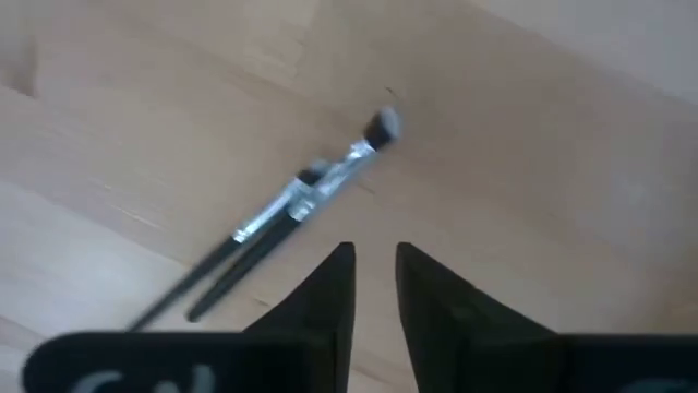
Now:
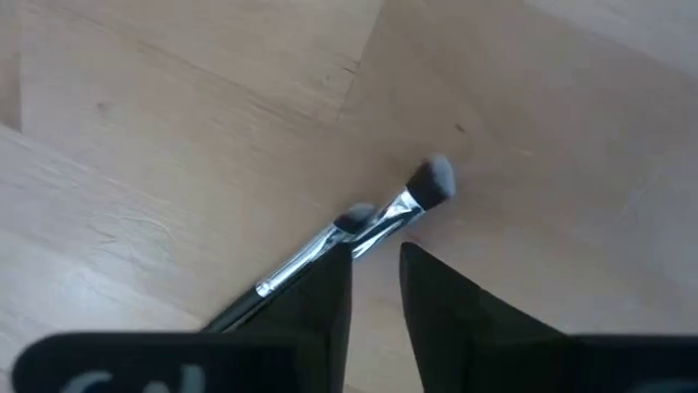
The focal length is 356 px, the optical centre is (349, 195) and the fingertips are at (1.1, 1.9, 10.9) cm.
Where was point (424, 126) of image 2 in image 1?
[362, 88]
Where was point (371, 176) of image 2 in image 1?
[322, 131]
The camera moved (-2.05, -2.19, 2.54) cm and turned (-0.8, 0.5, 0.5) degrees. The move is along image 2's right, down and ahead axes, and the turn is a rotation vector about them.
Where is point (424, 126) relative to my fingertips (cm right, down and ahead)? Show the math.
In image 1: (362, 88)
Lens distortion: small
Without the rotation = (362, 88) rotated by (0.8, -0.5, -0.5) degrees = (358, 82)
Disparity in x = 358 − 424 = -66 px
Pixels from centre = 358 − 349 = 9 px
Depth = (focal length × move right − pixels from centre × move ahead) / disparity = (356 × (-2.05) − 9 × 2.54) / (-66) = (-729.8 − 22.86) / (-66) = -752.66 / (-66) = 11.4 cm
Right of the camera = (x − centre x) × depth / focal length = (424 − 349) × 11.4 / 356 = 2.4 cm
Down from the camera = (y − centre y) × depth / focal length = (126 − 195) × 11.4 / 356 = -2.2 cm
Offset = (right, down, depth) − fingertips = (2.4, -2.2, 11.4) − (1.1, 1.9, 10.9) = (1.3, -4.1, 0.5) cm
Between the fingers? no
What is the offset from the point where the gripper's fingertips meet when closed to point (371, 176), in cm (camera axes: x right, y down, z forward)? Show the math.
In image 1: (322, 131)
Lens distortion: small
Without the rotation = (322, 131) rotated by (0.8, -0.5, -0.5) degrees = (318, 126)
Disparity in x = 318 − 371 = -53 px
Pixels from centre = 318 − 349 = -31 px
Depth = (focal length × move right − pixels from centre × move ahead) / disparity = (356 × (-2.05) − (-31) × 2.54) / (-53) = (-729.8 − (-78.74)) / (-53) = -651.06 / (-53) = 12.3 cm
Right of the camera = (x − centre x) × depth / focal length = (371 − 349) × 12.3 / 356 = 0.8 cm
Down from the camera = (y − centre y) × depth / focal length = (176 − 195) × 12.3 / 356 = -0.7 cm
Offset = (right, down, depth) − fingertips = (0.8, -0.7, 12.3) − (1.1, 1.9, 10.9) = (-0.3, -2.6, 1.4) cm
Between the fingers? no
